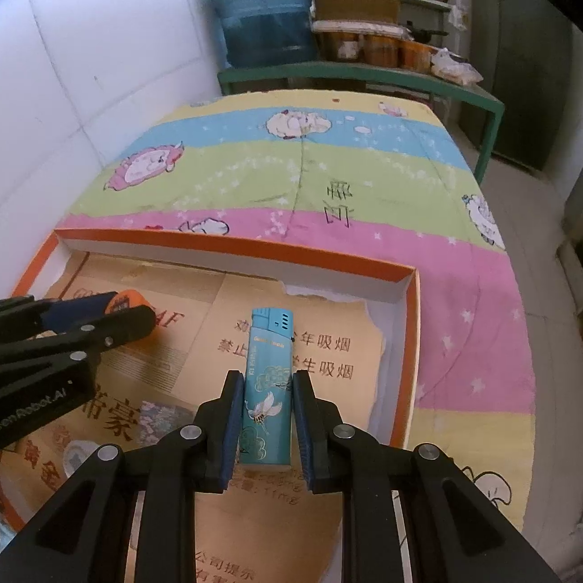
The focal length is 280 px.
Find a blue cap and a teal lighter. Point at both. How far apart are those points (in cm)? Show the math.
Blue cap: at (268, 318), depth ≈ 14.2 cm
Teal lighter: at (268, 375), depth ≈ 12.3 cm
Offset in the image plane ≈ 2.5 cm
Depth offset = 14.2 - 12.3 = 1.9 cm
Total distance = √(offset in the image plane² + depth offset²) = √(2.5² + 1.9²) = 3.1 cm
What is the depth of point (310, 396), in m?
0.10
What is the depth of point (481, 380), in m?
0.12
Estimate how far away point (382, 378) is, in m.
0.13
